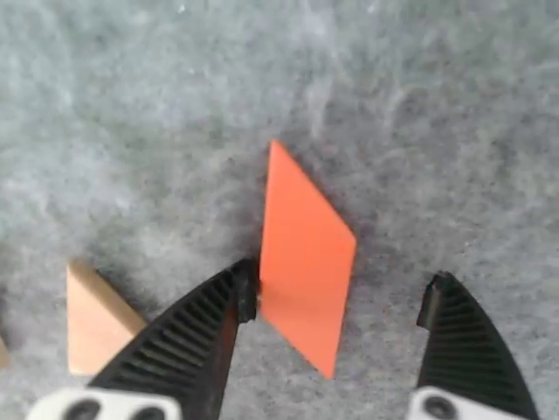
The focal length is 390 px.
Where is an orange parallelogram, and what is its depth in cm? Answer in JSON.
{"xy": [306, 263], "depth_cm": 11.6}
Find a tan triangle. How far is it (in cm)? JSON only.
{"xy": [92, 319], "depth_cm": 11.8}
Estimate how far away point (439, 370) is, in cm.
8.5
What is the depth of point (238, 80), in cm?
10.4
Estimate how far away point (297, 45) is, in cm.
10.2
